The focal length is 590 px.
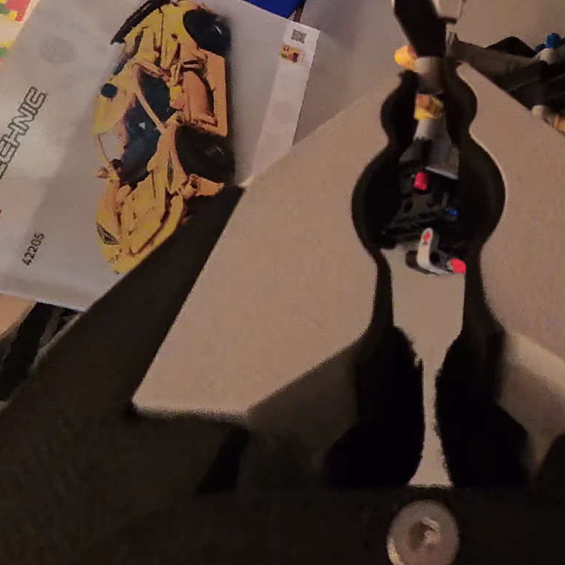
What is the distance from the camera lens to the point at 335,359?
0.241ft

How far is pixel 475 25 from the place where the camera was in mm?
275

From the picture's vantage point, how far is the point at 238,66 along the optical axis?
464 millimetres

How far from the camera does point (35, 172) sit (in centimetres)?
39.0

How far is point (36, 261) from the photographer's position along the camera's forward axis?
38.6cm

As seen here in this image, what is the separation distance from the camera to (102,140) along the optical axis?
409 mm

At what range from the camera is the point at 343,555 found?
0.185ft
